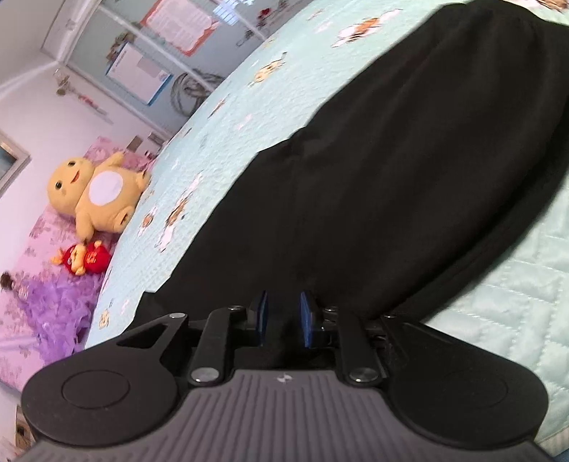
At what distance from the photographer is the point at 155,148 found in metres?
2.128

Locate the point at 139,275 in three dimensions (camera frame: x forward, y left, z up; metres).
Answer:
(0.546, 0.329, -0.099)

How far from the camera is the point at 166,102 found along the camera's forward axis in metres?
2.264

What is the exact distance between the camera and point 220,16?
1.702 metres

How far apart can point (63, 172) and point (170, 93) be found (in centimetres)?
148.4

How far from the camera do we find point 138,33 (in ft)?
5.521

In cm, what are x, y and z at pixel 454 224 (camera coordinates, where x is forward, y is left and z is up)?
(11.0, -8.0, 0.3)

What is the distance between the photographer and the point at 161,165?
125.5 centimetres

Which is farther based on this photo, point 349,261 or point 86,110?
point 86,110

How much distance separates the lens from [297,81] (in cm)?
42.9

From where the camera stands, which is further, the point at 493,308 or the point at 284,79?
the point at 284,79

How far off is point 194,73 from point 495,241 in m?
2.639

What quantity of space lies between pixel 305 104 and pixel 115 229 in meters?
1.292

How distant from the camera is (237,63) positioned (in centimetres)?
205.9

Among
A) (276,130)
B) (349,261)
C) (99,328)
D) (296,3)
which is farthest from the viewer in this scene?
(296,3)

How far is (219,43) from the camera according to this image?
1.899 m

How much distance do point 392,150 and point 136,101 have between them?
112.57 inches

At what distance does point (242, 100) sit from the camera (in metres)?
0.656

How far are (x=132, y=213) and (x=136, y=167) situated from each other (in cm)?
57.5

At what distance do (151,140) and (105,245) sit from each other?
51.39 inches

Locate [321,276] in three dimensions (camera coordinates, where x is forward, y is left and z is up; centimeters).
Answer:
(14.1, -2.0, -2.4)

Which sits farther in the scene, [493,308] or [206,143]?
[206,143]

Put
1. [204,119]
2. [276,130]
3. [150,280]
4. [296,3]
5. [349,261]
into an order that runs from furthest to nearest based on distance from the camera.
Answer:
[296,3] > [204,119] > [150,280] > [276,130] > [349,261]
